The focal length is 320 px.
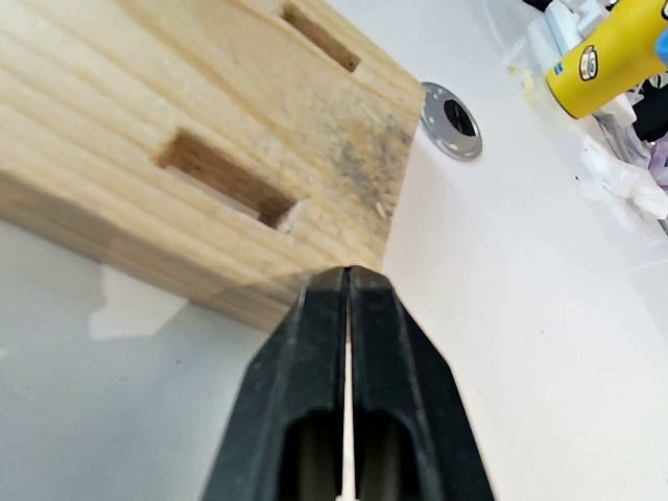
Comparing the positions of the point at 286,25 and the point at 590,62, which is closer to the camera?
the point at 286,25

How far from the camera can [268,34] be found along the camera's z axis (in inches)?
4.42

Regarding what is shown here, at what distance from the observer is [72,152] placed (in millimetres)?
76

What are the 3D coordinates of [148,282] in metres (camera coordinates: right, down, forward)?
(-0.055, 0.005, 0.092)

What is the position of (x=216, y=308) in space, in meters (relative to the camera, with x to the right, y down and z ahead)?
(-0.037, 0.013, 0.097)

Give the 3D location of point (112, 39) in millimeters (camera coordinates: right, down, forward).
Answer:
(-64, -65, 89)

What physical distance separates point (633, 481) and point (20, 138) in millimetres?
299

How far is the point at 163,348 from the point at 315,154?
75 millimetres

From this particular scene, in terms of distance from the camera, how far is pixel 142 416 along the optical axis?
7.9 cm

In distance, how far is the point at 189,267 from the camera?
8.4 cm

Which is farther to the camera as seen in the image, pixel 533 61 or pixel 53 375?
pixel 533 61

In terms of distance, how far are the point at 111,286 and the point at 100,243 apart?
13 mm

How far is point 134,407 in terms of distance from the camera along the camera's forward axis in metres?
0.079

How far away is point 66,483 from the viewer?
0.069 meters

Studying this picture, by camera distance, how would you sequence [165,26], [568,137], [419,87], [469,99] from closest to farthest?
[165,26] → [419,87] → [469,99] → [568,137]

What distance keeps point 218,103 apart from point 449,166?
136 millimetres

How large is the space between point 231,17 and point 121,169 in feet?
0.223

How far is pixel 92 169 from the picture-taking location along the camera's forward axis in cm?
7.7

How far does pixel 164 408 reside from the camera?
8.2 cm

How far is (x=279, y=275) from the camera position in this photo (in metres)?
0.094

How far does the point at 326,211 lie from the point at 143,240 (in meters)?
0.055

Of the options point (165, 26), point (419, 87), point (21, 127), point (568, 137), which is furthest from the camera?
point (568, 137)
